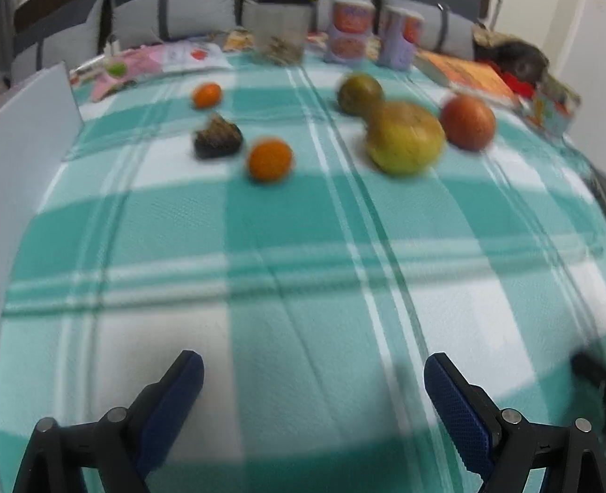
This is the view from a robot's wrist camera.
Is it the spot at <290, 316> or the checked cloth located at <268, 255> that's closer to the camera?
The spot at <290, 316>.
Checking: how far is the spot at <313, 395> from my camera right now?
11.4 centimetres.
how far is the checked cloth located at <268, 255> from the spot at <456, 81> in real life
46.9 centimetres.
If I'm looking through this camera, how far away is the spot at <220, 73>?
34.6 centimetres.
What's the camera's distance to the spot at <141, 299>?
13.7 centimetres.
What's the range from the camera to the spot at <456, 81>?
39.1 centimetres.
